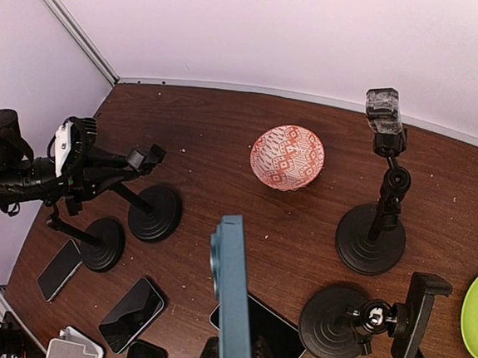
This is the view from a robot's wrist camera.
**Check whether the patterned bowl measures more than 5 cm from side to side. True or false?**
true

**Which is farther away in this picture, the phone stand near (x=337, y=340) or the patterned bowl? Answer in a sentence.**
The farther one is the patterned bowl.

